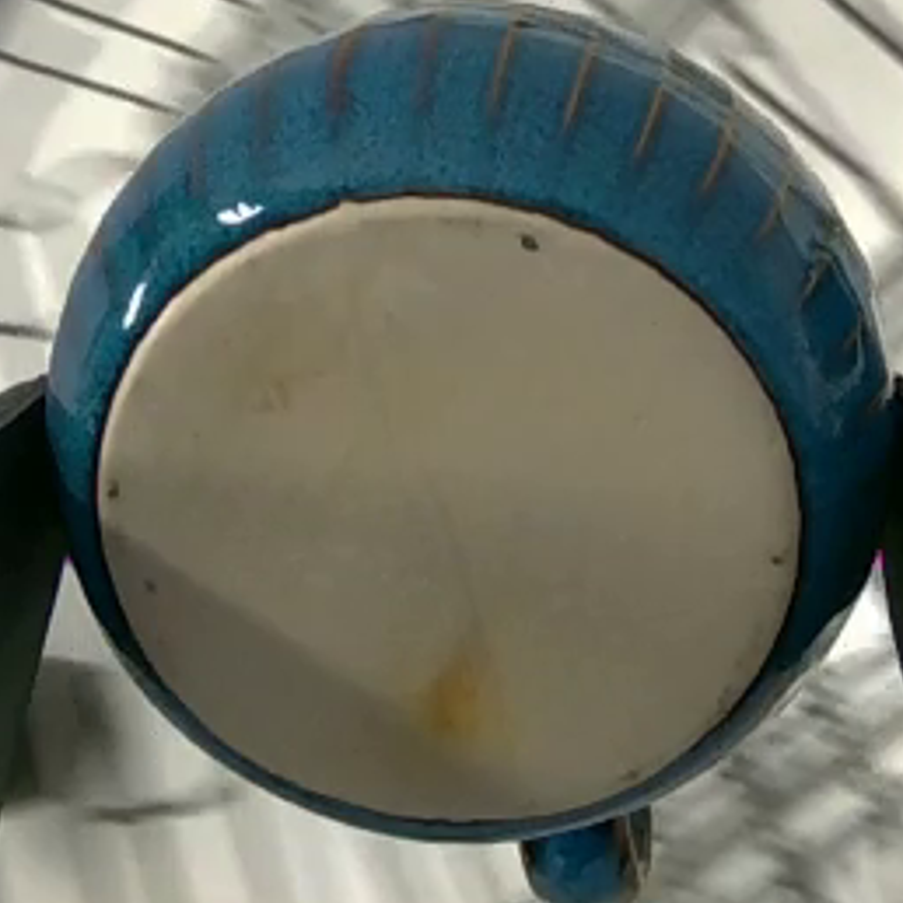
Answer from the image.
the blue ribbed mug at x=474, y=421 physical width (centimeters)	7.4
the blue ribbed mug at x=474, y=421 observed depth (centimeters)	11.4
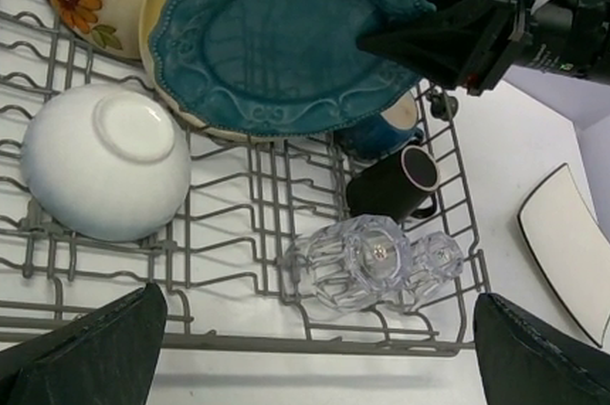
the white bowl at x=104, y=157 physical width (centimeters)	10.8
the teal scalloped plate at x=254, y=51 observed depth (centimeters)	40.8
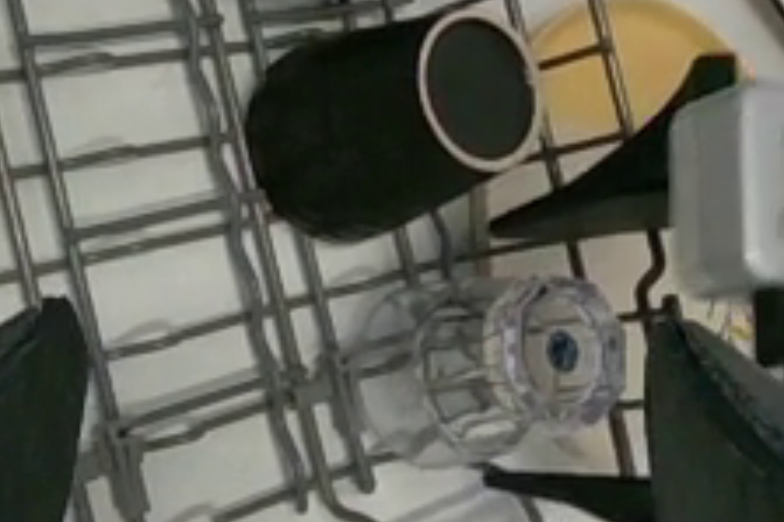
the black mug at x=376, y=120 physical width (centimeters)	5.8
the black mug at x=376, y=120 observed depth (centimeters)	40.2
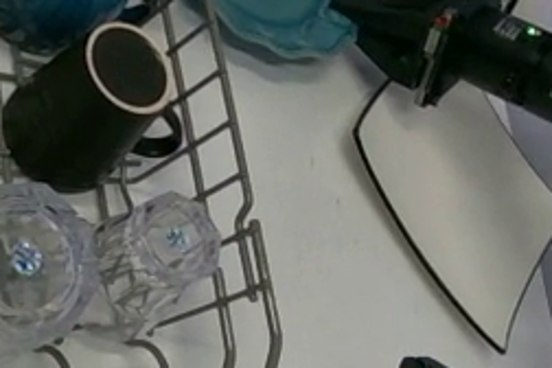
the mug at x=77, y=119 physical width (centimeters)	6.6
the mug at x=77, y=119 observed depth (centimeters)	41.8
